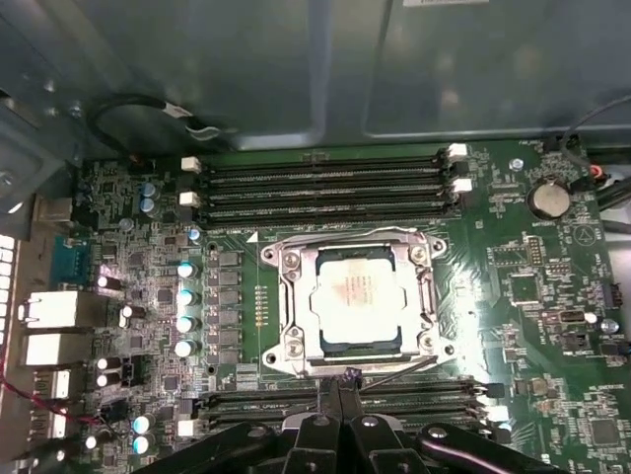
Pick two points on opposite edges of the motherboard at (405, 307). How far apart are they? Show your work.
Real span ≈ 30.5 cm
Edge pixels: (31, 307), (619, 307)
Span in the image = 619 − 31 = 588 px
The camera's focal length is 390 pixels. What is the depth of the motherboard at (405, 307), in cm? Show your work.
Depth = focal length × real span ÷ span in the image = 390 × 30.5 ÷ 588 = 20.2 cm
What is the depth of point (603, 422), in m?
0.200
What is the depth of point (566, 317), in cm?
21.0
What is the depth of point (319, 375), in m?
0.205
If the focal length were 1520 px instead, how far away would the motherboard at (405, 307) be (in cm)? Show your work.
Depth = focal length × real span ÷ span in the image = 1520 × 30.5 ÷ 588 = 78.8 cm
